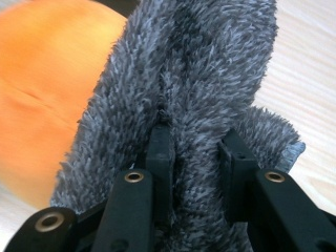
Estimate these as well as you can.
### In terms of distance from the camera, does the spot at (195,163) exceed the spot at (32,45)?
no

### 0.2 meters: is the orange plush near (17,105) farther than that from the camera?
no

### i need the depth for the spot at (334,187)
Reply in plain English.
Estimated at 0.213 meters.

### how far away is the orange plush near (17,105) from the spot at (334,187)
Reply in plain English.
Somewhere around 0.264 meters.

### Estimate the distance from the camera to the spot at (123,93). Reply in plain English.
Depth: 0.089 meters.

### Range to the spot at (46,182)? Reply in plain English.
0.098 meters or so.

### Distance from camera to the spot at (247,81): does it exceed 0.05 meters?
yes

